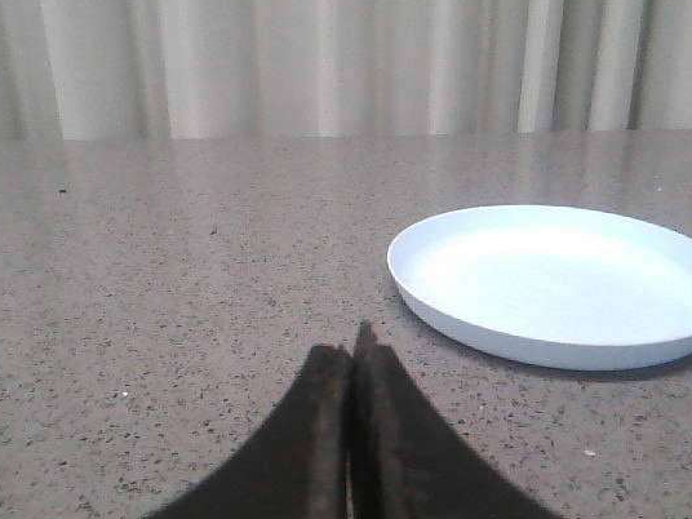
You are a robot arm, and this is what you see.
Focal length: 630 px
How far from the point at (457, 429) is the point at (560, 468)? [metres] Answer: Around 0.040 metres.
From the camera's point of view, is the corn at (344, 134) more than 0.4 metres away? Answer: No corn visible.
At which pixel can you see a plate, and how far away, in metres? Answer: (567, 347), 0.274 metres
Looking at this photo, what's the depth of the point at (9, 384)? [metres] Answer: Around 0.287 metres.
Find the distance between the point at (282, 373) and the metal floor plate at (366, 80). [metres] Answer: Not visible.
